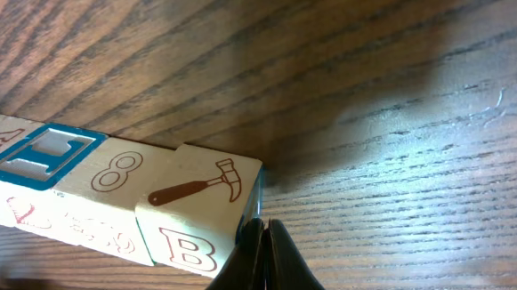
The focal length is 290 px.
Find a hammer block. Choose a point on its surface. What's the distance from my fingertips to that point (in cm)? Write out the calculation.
Where the fingertips would meet: at (263, 234), depth ≈ 9.5 cm
Hammer block: at (192, 205), depth ≈ 8.1 cm
Ahead = object depth - fingertip depth = 8.1 - 9.5 = -1.4 cm
Right of the fingertips ≈ -2.0 cm
Down from the fingertips ≈ -1.3 cm
Straight-line distance = √(ahead² + right² + down²) = √((-1.4)² + (-2.0)² + (-1.3)²) = 2.8 cm
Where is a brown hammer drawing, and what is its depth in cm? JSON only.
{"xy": [169, 195], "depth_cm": 8.4}
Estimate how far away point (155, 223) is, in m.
0.08
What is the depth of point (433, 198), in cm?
8.9
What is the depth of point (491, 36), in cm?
6.1
